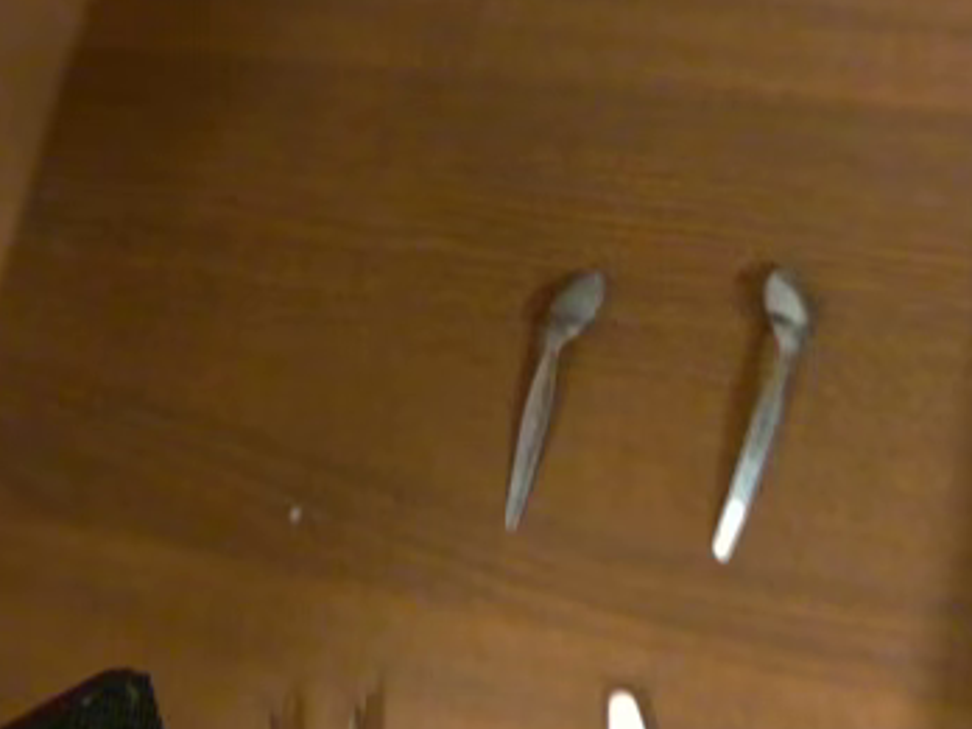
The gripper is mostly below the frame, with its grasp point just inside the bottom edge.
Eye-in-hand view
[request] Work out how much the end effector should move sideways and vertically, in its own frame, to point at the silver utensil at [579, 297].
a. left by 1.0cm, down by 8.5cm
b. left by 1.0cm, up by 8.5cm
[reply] a
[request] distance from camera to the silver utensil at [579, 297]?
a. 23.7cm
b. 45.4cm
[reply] b
